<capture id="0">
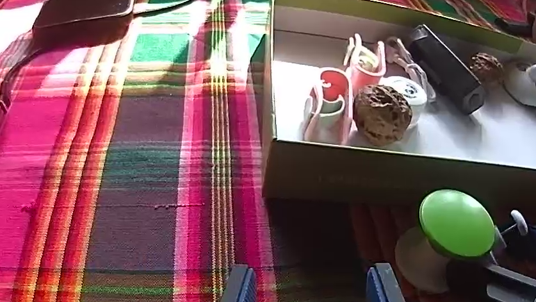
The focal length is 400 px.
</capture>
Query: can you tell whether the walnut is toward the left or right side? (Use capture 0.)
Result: right
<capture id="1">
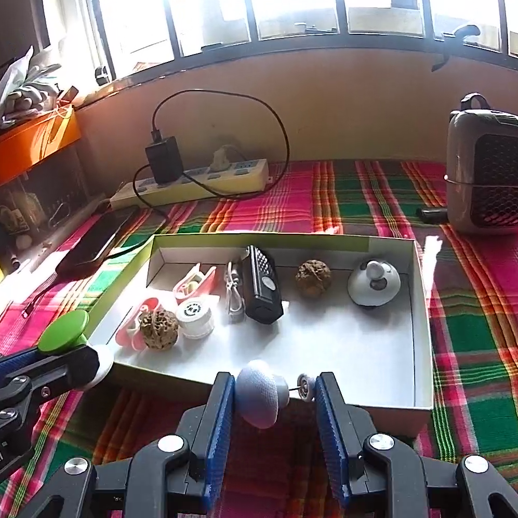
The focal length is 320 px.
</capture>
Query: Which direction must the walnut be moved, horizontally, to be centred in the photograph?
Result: right
